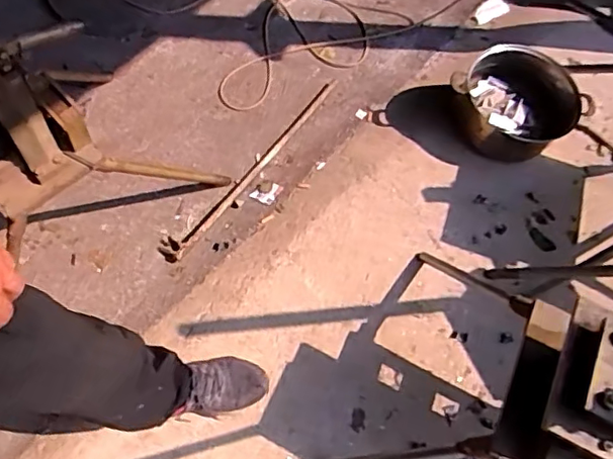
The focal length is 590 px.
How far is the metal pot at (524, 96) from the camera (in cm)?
144.0
